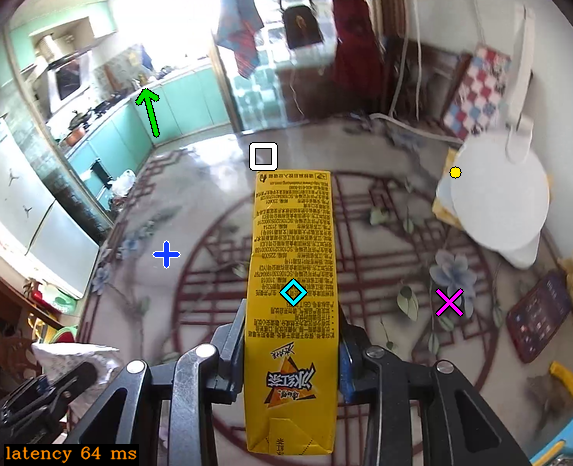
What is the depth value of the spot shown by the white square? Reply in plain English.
Roughly 47.0 cm.
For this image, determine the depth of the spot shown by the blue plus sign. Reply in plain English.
That's 35.0 cm.
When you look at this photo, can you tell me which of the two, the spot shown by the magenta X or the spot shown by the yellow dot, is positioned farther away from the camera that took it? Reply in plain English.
That's the spot shown by the yellow dot.
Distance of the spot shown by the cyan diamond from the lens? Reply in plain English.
It's 9.3 cm away.
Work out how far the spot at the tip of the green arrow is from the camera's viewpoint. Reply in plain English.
Somewhere near 191.7 cm.
